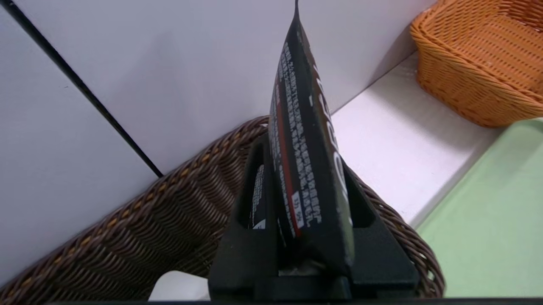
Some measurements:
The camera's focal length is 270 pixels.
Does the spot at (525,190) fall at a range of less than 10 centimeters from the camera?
No.
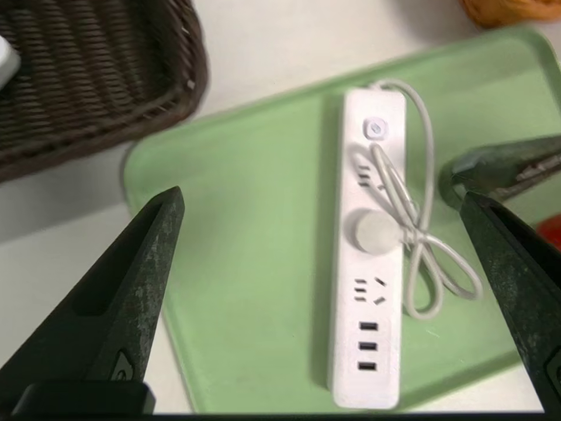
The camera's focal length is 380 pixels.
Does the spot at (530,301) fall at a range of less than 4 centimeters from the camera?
No.
